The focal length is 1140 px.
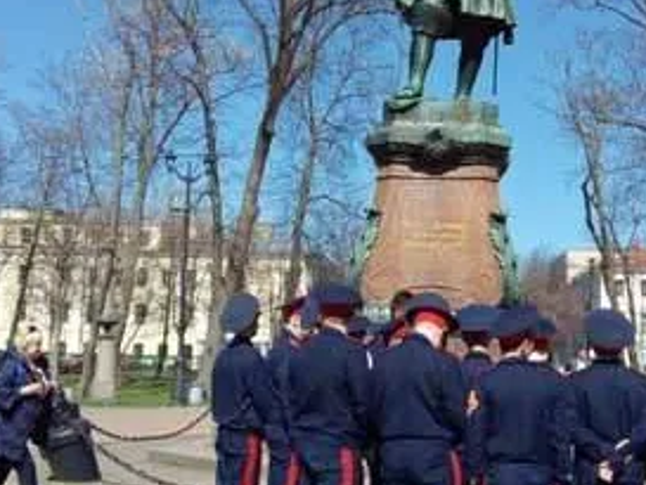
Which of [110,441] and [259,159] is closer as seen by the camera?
[110,441]

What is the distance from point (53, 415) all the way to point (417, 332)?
6.58 metres

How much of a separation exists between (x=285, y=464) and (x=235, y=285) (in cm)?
2136

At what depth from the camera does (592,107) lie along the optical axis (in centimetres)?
3675

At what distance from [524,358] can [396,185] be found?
532cm

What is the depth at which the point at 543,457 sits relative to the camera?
6064 millimetres

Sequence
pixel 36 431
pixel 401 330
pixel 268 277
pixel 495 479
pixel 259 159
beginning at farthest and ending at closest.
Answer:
pixel 268 277
pixel 259 159
pixel 36 431
pixel 401 330
pixel 495 479

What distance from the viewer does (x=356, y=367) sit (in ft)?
21.8

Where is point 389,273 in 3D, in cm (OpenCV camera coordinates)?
(66, 31, 1134)

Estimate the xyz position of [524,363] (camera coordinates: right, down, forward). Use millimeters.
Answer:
(1109, 668, 6235)

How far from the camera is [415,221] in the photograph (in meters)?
11.5

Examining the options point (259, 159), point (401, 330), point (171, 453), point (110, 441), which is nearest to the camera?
point (401, 330)

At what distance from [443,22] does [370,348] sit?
5435mm

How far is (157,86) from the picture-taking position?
3328cm

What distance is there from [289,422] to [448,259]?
446cm

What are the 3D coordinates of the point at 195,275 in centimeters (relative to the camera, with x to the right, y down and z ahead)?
(-770, 202, 7096)

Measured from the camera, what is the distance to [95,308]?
3692 cm

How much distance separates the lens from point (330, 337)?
267 inches

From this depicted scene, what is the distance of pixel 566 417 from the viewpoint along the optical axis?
620cm

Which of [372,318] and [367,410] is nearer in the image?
[367,410]

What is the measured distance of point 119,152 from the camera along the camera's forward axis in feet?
112

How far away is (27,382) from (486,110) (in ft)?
17.3

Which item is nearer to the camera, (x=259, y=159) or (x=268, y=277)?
(x=259, y=159)
